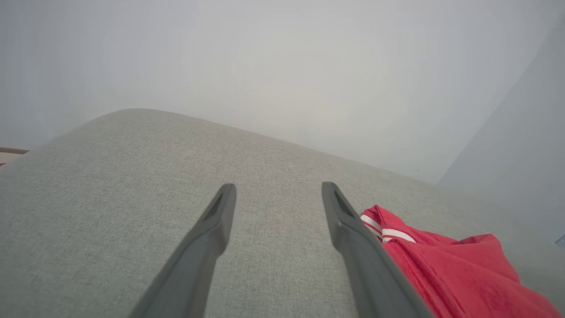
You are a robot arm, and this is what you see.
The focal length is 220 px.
how far away is the spot at (197,244) from the camera in this shot
In centimetres, please. -> 7.0 cm
How far from the camera would you say the garment at (441,273) is? In centimetres, please. -> 18.7 cm
